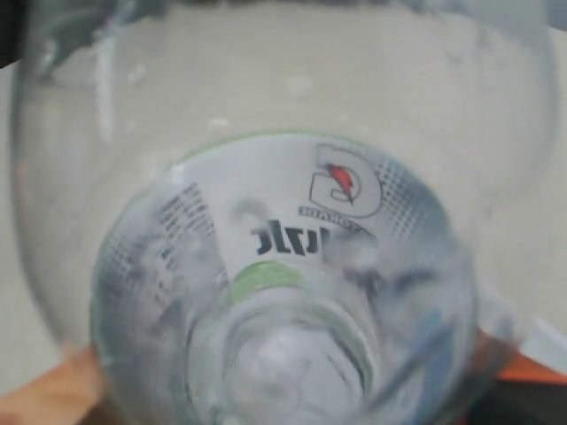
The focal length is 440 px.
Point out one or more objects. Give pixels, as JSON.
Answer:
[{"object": "water bottle", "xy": [284, 221]}]

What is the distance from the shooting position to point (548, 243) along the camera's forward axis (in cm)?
33.6
